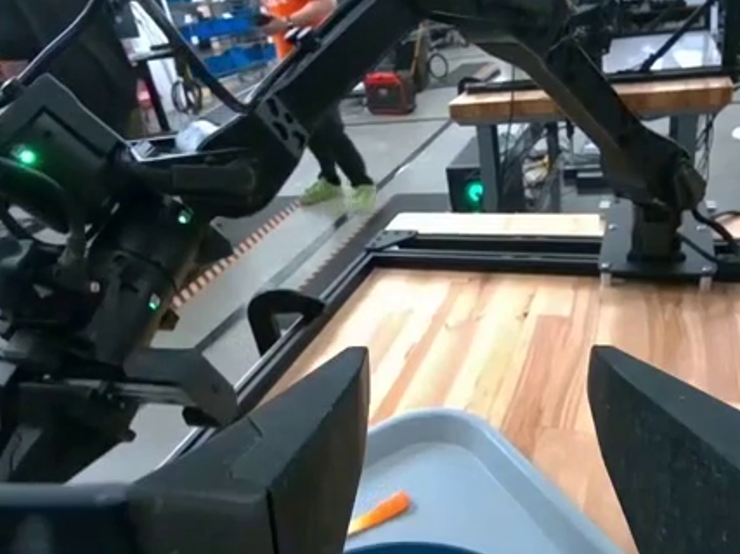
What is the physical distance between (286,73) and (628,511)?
365 millimetres

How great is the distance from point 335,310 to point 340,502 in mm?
619

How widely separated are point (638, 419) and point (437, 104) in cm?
537.6

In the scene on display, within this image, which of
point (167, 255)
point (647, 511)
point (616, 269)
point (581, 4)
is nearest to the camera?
point (647, 511)

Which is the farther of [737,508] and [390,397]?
[390,397]

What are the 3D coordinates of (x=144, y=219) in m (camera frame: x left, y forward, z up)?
(0.134, 0.354, 0.035)

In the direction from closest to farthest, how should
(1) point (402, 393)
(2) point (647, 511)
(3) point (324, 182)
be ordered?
1. (2) point (647, 511)
2. (1) point (402, 393)
3. (3) point (324, 182)

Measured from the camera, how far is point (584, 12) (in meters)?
1.482

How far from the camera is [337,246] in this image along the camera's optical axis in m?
2.961

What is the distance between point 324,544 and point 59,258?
26.8 cm

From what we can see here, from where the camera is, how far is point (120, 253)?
0.337 m

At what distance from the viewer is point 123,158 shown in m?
0.347

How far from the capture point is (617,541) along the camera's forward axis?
1.182 ft

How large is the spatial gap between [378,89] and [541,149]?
2.875 metres

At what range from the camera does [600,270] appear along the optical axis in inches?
24.89

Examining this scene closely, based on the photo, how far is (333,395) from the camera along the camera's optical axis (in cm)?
8.3

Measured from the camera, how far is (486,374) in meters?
0.542

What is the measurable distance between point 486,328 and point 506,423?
149 millimetres

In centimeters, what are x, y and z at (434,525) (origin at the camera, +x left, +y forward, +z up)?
(-4.7, 40.5, -18.1)

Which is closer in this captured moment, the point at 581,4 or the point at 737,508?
the point at 737,508

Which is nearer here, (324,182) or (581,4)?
(581,4)

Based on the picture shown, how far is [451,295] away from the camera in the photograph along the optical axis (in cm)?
68.5

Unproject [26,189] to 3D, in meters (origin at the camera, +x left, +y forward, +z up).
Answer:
(0.181, 0.319, 0.047)
